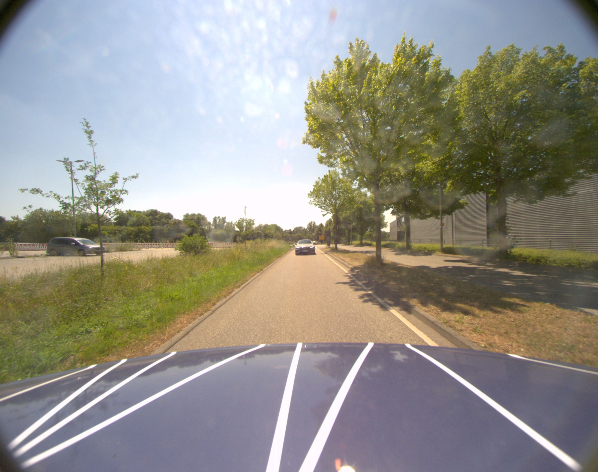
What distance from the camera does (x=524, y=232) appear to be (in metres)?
20.2

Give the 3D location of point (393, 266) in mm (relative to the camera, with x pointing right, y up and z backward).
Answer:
(4033, -1213, -9085)

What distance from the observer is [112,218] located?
21.1 feet

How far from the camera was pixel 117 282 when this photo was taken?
588 cm

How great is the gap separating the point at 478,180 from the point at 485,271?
18.1ft

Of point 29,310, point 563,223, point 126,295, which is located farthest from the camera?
point 563,223

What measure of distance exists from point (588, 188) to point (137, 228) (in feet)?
325

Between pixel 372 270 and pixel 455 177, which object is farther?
pixel 455 177

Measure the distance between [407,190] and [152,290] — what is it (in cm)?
1798

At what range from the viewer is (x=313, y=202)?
77.3 ft

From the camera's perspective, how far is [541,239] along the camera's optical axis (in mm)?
18671

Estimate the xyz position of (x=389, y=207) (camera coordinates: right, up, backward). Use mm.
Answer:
(9515, 3288, -22375)

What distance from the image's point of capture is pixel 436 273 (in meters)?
8.08

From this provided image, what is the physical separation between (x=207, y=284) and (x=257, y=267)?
144 inches

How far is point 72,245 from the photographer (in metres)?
19.8

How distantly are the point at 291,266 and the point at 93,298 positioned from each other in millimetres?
8500

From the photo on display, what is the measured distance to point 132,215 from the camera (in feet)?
21.7

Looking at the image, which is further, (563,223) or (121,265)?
(563,223)

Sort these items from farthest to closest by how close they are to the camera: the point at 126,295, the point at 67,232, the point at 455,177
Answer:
the point at 67,232 > the point at 455,177 > the point at 126,295

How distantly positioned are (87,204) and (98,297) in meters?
3.24

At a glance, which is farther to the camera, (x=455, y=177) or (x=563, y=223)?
(x=563, y=223)

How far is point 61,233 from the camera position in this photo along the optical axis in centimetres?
4245

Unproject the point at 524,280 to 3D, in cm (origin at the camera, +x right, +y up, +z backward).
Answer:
(686, -129, -644)
